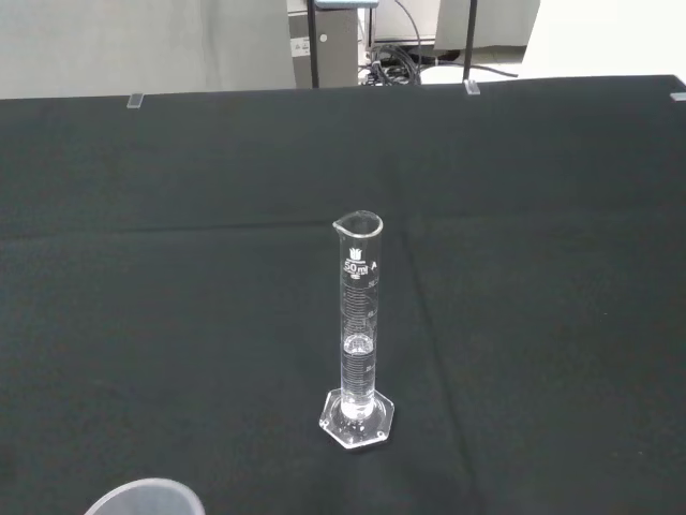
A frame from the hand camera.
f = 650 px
[request] Give the pixel coordinates of a cylinder.
[reply] (358, 334)
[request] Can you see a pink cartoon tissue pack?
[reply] Nope.
